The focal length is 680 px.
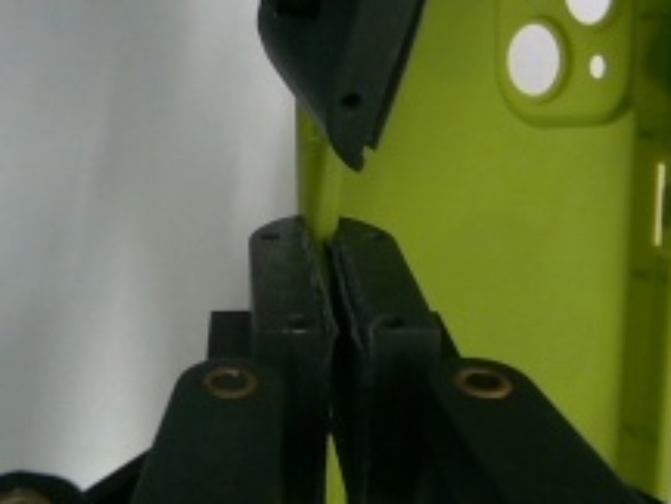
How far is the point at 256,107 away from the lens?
18.1 centimetres

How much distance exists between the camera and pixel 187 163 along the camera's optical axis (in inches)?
6.60

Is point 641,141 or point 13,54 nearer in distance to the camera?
point 641,141

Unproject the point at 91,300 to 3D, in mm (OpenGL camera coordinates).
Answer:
(-56, -11, -150)

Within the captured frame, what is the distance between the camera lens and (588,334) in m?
0.13

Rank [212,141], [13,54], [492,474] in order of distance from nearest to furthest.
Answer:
[492,474] < [13,54] < [212,141]

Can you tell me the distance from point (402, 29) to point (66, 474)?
121mm

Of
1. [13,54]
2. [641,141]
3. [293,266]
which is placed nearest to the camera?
[293,266]

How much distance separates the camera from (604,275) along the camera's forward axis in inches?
5.00

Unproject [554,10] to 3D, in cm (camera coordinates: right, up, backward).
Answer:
(3.4, 3.7, -10.8)

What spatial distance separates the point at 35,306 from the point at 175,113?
5.9 centimetres

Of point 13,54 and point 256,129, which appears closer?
point 13,54

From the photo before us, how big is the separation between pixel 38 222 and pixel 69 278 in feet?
0.05

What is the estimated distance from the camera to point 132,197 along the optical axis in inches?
6.24

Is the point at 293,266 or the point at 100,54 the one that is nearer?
the point at 293,266

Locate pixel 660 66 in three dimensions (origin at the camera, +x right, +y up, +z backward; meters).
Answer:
(0.053, 0.030, -0.116)

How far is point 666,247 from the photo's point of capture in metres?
0.12

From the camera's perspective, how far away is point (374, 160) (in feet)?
0.33

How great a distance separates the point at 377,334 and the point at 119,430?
0.10 metres

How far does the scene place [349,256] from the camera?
8.6 cm

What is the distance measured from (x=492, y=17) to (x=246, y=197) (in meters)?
0.09

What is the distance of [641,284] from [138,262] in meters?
0.10

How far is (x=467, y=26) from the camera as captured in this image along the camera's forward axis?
10.2cm
